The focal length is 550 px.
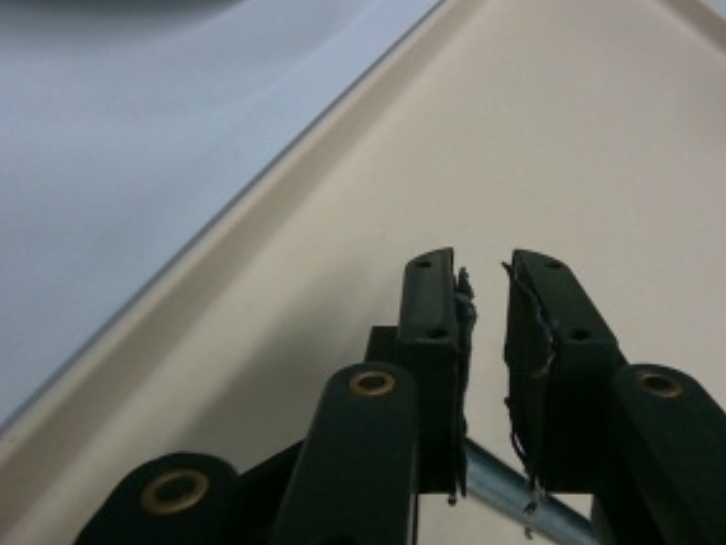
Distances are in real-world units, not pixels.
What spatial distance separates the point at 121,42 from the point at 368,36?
74 millimetres

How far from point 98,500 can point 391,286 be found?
0.071 metres

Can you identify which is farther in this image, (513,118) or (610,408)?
(513,118)

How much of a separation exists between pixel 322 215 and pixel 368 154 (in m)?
0.026

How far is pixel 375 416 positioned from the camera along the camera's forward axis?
6.4cm

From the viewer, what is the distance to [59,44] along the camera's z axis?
14.0cm

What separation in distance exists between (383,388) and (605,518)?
0.035 meters

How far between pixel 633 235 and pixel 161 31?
0.152 metres

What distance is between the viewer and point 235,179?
0.137 meters

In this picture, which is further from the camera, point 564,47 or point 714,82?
point 714,82

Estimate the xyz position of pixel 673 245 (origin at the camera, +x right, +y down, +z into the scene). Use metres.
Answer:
(0.107, -0.009, 0.179)

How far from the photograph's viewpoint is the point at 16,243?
113 mm

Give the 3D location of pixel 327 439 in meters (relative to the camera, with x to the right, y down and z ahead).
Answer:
(-0.004, 0.018, 0.061)

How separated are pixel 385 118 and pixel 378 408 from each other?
11.2cm

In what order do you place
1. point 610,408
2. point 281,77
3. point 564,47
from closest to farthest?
point 610,408
point 281,77
point 564,47

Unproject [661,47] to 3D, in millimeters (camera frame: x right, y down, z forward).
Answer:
(143, -109, 251)

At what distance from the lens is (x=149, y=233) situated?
4.84 inches

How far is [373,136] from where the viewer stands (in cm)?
15.4

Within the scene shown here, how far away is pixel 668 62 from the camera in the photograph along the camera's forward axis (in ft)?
0.807

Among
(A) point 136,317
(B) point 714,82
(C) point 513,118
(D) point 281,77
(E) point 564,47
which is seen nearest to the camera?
(A) point 136,317

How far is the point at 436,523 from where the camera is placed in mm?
108

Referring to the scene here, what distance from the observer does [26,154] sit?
123 millimetres

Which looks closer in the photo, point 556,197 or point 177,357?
point 177,357
